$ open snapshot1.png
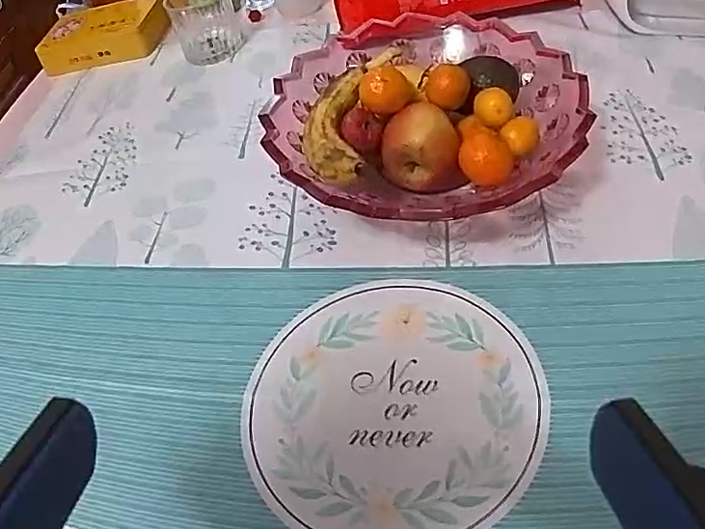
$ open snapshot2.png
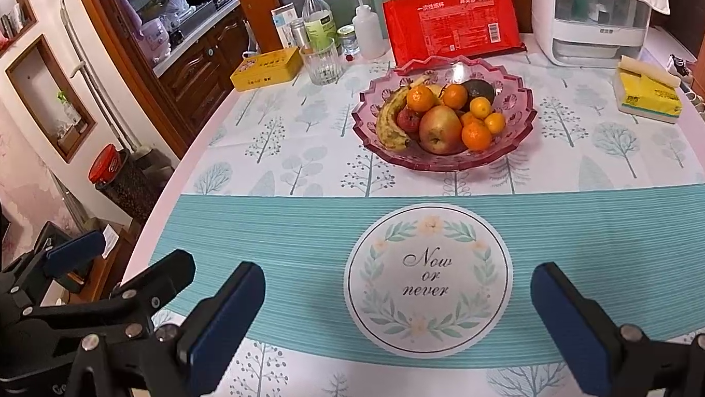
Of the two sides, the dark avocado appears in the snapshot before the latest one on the right.
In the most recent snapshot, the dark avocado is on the right.
